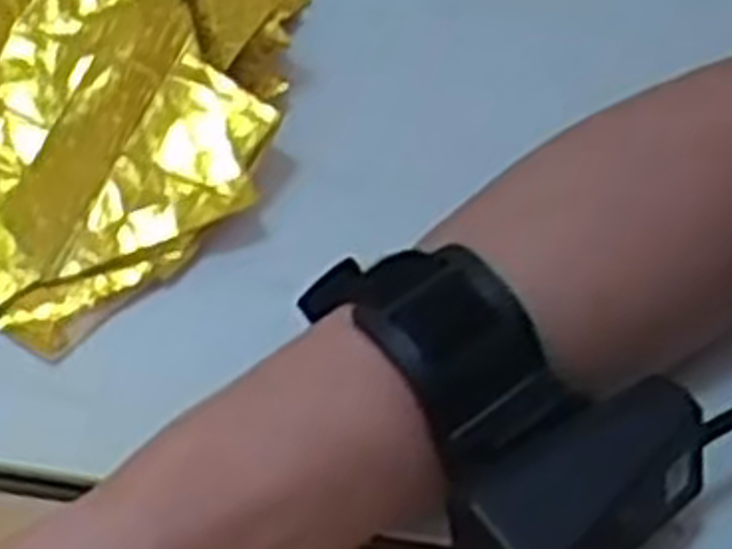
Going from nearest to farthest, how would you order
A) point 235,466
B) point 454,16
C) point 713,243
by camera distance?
point 235,466
point 713,243
point 454,16

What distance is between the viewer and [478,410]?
14.02 inches

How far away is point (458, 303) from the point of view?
353mm

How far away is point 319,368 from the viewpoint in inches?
13.98

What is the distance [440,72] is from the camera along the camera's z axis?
577mm

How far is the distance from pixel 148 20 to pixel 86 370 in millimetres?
124

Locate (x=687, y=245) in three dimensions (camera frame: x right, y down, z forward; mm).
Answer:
(86, -8, 377)

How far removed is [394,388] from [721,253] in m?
0.100

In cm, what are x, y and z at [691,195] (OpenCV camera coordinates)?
(8.6, -2.1, 37.4)

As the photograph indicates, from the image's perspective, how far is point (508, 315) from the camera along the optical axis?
0.356 m

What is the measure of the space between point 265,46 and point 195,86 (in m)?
0.039

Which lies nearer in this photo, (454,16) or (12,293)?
(12,293)

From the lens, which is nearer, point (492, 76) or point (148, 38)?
point (148, 38)

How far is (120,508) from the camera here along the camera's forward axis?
31.9cm

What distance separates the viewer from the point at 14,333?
42.3 centimetres

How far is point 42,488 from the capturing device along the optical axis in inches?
15.57

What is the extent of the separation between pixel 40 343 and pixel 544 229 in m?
0.158

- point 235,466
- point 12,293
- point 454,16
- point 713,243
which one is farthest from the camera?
point 454,16

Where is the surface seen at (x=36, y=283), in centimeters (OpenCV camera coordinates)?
(-10.3, 0.3, 42.9)

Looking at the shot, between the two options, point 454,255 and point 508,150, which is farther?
point 508,150

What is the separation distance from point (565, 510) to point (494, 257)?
0.223ft

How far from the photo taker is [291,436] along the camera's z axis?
34.1cm

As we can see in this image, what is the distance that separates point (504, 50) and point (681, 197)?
0.214 m
